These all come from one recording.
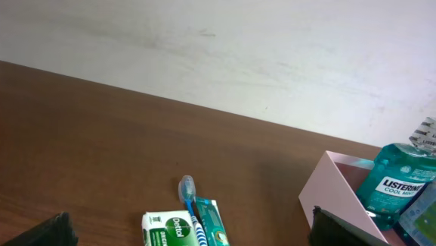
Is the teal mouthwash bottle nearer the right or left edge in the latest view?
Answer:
right
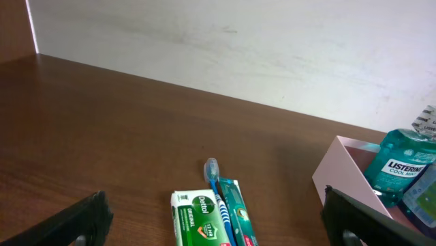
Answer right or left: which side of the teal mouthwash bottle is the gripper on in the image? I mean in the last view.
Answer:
left
